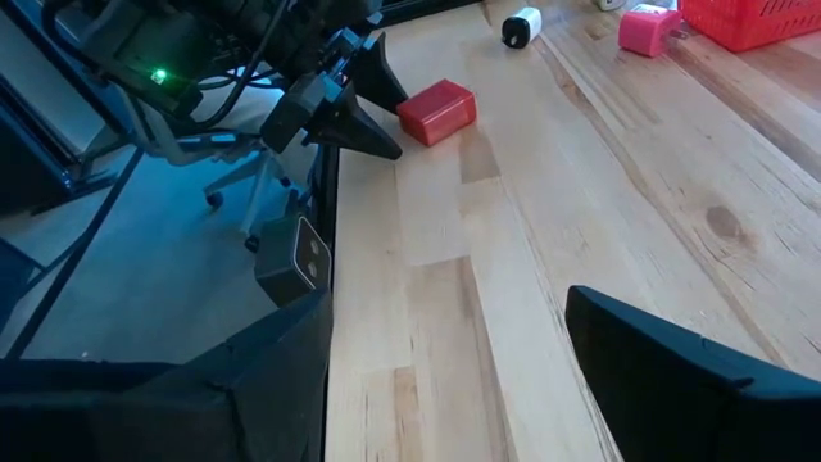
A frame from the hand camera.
Would you say the red block at (440, 111) is wider than 5 inches? Answer yes or no.
no
